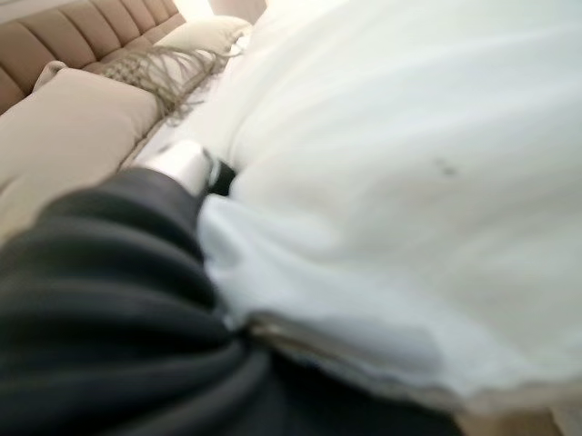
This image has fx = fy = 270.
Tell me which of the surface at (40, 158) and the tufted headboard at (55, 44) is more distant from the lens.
the tufted headboard at (55, 44)
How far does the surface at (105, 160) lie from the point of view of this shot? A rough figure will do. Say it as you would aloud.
six hundred sixty-one millimetres
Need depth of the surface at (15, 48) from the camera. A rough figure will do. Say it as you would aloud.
eight hundred fifteen millimetres
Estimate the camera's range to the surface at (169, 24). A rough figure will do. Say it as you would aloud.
one thousand five hundred fifty-two millimetres
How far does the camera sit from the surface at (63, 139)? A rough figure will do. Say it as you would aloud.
six hundred forty-one millimetres
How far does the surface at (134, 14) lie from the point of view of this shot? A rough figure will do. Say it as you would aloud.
one thousand three hundred nine millimetres
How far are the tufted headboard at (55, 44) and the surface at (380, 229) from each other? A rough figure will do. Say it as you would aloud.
one thousand three hundred millimetres
